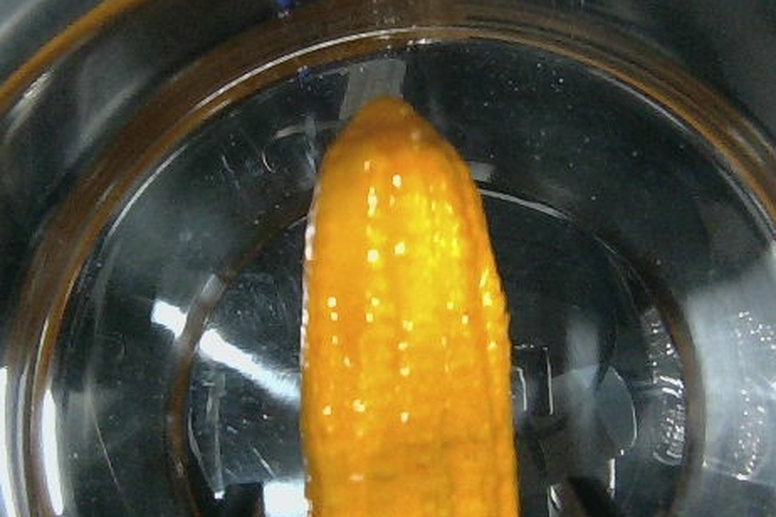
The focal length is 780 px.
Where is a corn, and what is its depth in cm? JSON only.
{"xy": [407, 425], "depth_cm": 16.2}
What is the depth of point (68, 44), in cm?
13.4
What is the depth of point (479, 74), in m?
0.189
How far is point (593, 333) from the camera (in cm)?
19.4
